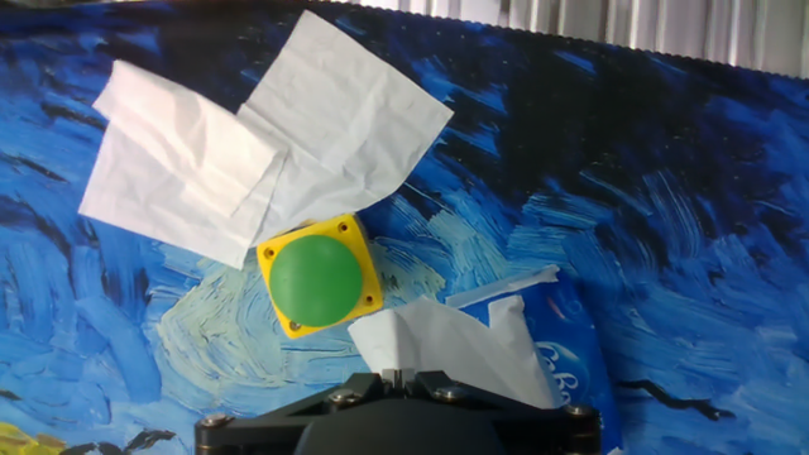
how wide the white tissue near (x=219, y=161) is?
62mm

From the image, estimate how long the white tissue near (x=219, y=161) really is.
138mm

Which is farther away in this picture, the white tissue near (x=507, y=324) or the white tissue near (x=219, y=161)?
the white tissue near (x=219, y=161)

